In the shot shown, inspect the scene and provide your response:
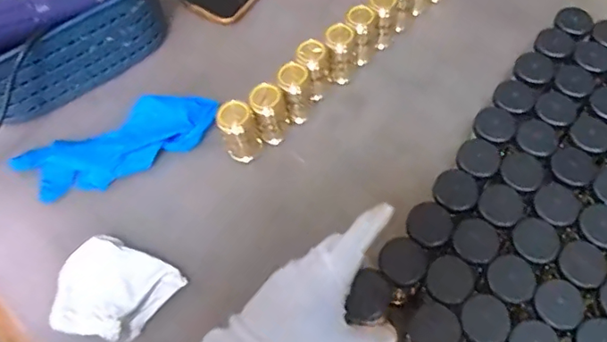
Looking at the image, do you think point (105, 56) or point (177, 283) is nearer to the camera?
point (177, 283)

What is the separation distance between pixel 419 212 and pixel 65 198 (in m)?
0.321

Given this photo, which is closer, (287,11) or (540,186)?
(540,186)

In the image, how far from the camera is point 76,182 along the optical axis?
506 mm

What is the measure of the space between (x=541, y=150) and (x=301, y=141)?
22.8cm

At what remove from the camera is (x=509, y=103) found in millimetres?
422

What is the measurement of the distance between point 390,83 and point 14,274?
386mm

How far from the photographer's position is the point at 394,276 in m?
0.373

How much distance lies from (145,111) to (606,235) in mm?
413

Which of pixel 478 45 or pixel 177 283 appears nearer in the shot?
pixel 177 283

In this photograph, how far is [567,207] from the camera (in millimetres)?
377

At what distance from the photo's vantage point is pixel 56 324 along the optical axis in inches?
16.86

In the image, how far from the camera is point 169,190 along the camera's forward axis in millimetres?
505

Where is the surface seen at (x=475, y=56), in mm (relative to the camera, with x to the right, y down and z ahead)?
(189, -125, 535)

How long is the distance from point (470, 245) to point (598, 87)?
0.192 m

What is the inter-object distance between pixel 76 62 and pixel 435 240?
0.373 meters

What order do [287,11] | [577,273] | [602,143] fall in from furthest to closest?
[287,11]
[602,143]
[577,273]

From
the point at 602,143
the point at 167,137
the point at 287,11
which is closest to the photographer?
the point at 602,143

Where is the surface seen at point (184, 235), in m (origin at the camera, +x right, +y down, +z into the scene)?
(-0.108, 0.058, 0.513)

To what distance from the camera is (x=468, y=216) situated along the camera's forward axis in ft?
1.249

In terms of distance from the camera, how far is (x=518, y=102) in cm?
42.1

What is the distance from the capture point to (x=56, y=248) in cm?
49.7

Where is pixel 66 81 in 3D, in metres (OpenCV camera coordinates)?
(-0.223, -0.089, 0.524)
